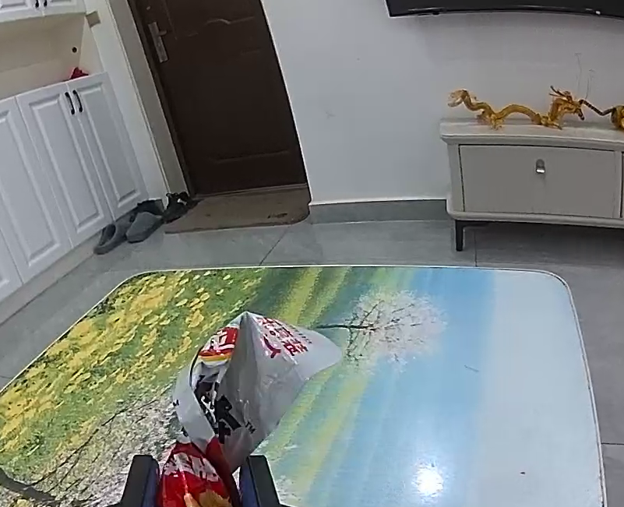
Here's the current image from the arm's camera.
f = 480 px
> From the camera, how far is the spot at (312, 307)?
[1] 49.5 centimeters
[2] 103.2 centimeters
1
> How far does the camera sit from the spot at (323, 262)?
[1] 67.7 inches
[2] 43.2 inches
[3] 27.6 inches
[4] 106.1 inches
1
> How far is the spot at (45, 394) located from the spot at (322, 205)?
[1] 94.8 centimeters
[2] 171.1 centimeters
2
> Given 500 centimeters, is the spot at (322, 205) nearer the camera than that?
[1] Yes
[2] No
1
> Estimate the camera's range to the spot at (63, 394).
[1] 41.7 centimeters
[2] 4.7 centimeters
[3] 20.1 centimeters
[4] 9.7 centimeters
1
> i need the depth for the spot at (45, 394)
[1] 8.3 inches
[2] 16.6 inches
2
